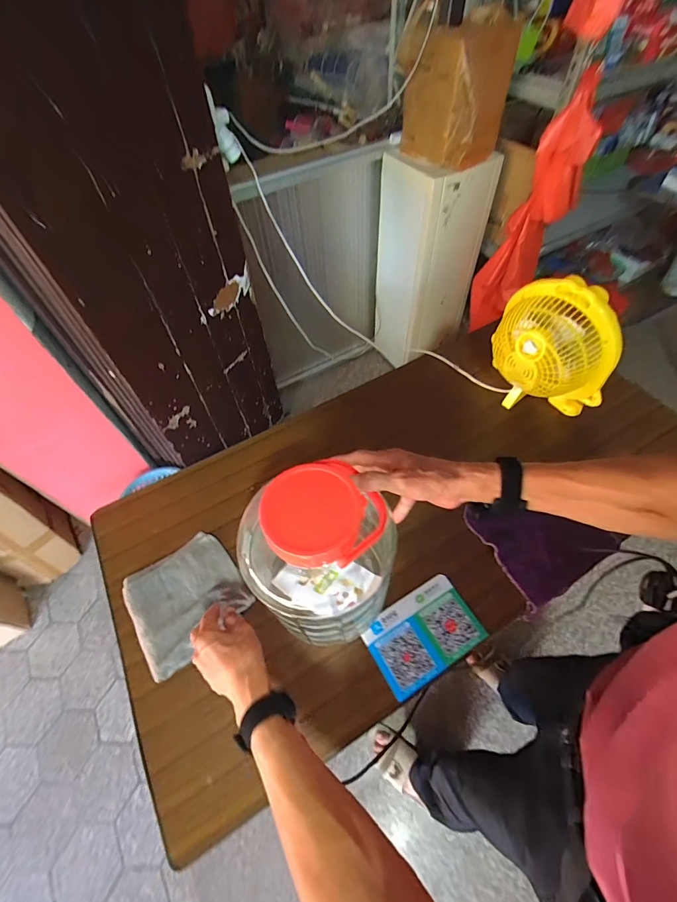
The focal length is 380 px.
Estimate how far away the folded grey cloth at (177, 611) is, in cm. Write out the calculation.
Edge pixels: (137, 639), (240, 575)
Actual size: about 21.1 cm
Apparent size = sqrt((240 - 137)^2 + (639 - 575)^2) = 121 px
Depth = focal length * actual size / apparent size = 380 * 21.1 / 121 = 66.3 cm
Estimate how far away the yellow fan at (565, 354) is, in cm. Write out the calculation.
Edge pixels: (572, 275), (572, 417)
Actual size: about 28.4 cm
Apparent size = 417 - 275 = 142 px
Depth = focal length * actual size / apparent size = 380 * 28.4 / 142 = 76.0 cm
